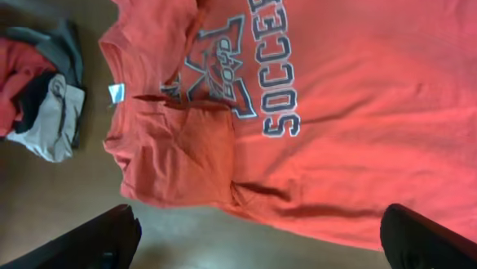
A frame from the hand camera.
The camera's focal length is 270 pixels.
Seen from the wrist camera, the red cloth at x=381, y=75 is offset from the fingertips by 12.5 centimeters to the right.
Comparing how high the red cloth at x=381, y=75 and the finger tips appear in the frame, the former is higher.
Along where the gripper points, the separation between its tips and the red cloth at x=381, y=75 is 19.7 centimeters.
